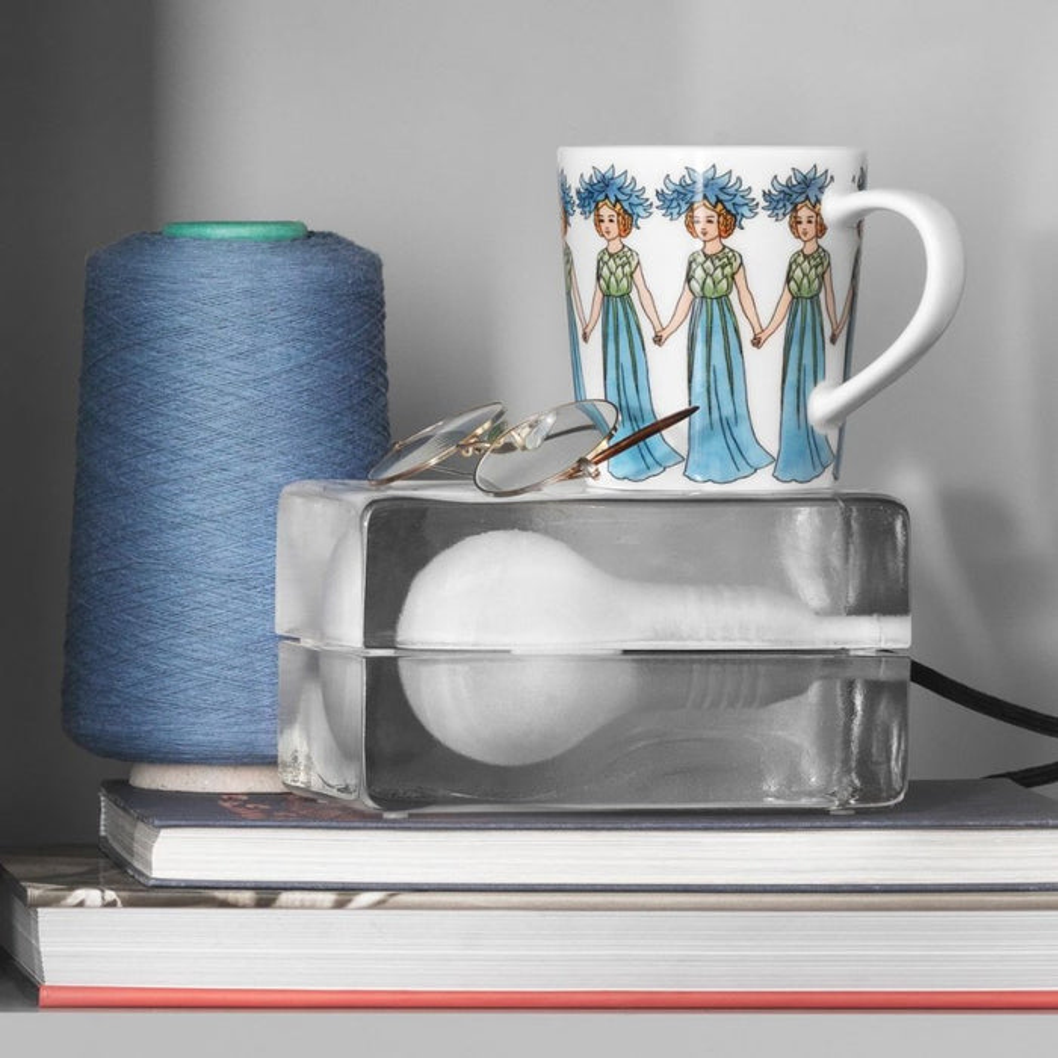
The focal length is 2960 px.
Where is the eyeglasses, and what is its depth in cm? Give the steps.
Location: (519, 446)
Opposite edges: (368, 473), (694, 410)
Apparent size = sqrt((694 - 368)**2 + (473 - 410)**2) = 332 px
Actual size ~ 9.6 cm
Depth = focal length * actual size / apparent size = 2960 * 9.6 / 332 = 85.6 cm
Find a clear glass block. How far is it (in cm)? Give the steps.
Location: (590, 569)
Opposite edges: (277, 564), (907, 573)
Apparent size = sqrt((907 - 277)**2 + (573 - 564)**2) = 630 px
Actual size ~ 17.7 cm
Depth = focal length * actual size / apparent size = 2960 * 17.7 / 630 = 83.2 cm
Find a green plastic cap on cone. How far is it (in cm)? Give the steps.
Location: (238, 230)
Opposite edges: (162, 230), (307, 230)
Apparent size = 307 - 162 = 145 px
Actual size ~ 4.5 cm
Depth = focal length * actual size / apparent size = 2960 * 4.5 / 145 = 91.9 cm
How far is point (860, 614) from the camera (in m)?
0.841
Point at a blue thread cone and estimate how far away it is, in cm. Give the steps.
Location: (204, 478)
Opposite edges: (136, 759), (263, 242)
Apparent size = sqrt((263 - 136)**2 + (759 - 242)**2) = 532 px
Actual size ~ 16.3 cm
Depth = focal length * actual size / apparent size = 2960 * 16.3 / 532 = 90.7 cm
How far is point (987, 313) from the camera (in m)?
1.072
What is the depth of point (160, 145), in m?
1.044
